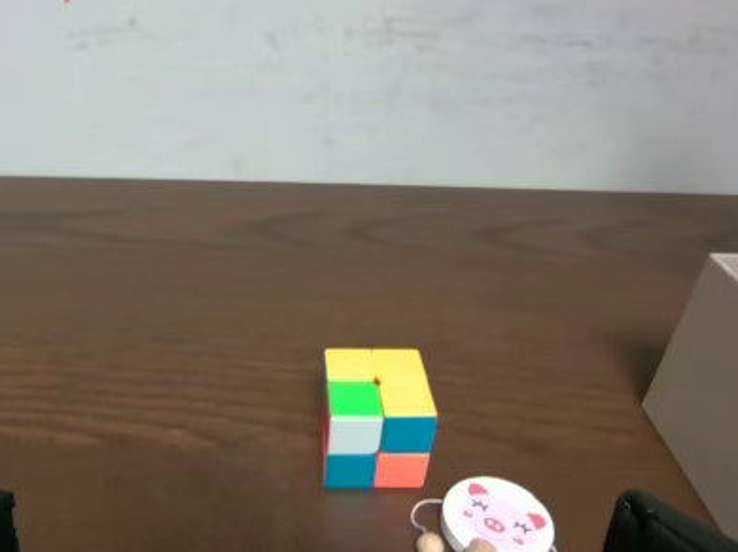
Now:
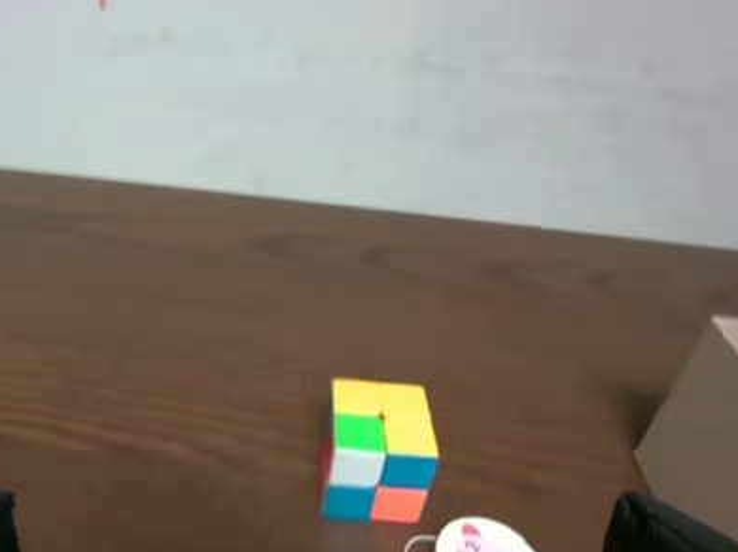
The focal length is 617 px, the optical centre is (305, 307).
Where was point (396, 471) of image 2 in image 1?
[395, 435]
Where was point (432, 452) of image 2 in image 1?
[431, 413]
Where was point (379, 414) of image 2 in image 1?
[374, 379]
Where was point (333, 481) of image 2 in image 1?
[332, 450]
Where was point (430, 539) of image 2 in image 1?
[436, 502]
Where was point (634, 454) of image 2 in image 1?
[642, 406]
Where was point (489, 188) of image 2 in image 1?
[474, 153]
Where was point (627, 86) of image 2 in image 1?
[604, 36]
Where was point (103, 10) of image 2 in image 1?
[67, 3]
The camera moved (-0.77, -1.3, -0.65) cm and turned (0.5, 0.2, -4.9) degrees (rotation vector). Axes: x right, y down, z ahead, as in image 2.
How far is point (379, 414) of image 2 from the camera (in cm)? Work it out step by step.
Match in image 1: (374, 379)
Lens distortion: small
Corrected for the turn = (374, 379) rotated by (-0.5, -0.2, 4.9) degrees = (365, 390)
Disparity in y = 390 - 414 = -24 px
Pixels from centre = 390 - 307 = 83 px
Depth = (focal length * move down - pixels from centre * move ahead) / disparity = (617 * (-1.3) - 83 * (-0.65)) / (-24) = (-802.1 - (-53.95)) / (-24) = -748.15 / (-24) = 31.2 cm
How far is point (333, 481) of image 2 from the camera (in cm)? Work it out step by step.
Match in image 1: (332, 450)
Lens distortion: small
Corrected for the turn = (332, 450) rotated by (-0.5, -0.2, 4.9) degrees = (317, 457)
Disparity in y = 457 - 481 = -24 px
Pixels from centre = 457 - 307 = 150 px
Depth = (focal length * move down - pixels from centre * move ahead) / disparity = (617 * (-1.3) - 150 * (-0.65)) / (-24) = (-802.1 - (-97.5)) / (-24) = -704.6 / (-24) = 29.4 cm
